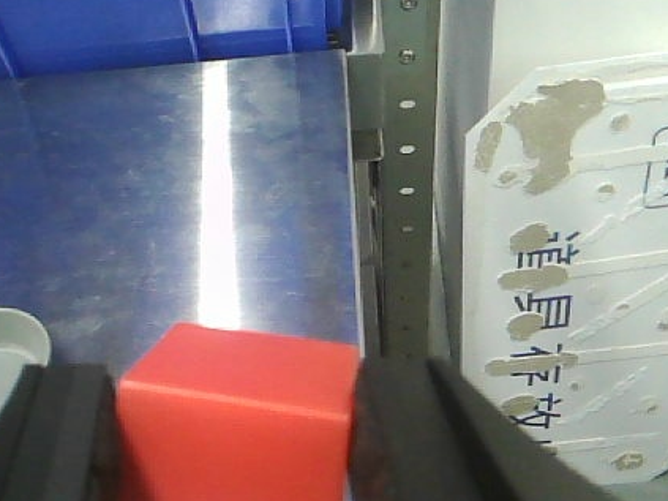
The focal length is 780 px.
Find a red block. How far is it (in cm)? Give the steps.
Pixel: (234, 418)
Endpoints: (126, 460), (342, 483)
Apparent size = sqrt((342 - 126)**2 + (483 - 460)**2) = 217 px
Physical size ~ 3.0 cm
Distance from the camera = focal length * physical size / apparent size = 780 * 3.0 / 217 = 10.8 cm
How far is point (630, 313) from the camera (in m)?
0.883
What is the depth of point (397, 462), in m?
0.091
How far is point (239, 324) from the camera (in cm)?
34.3
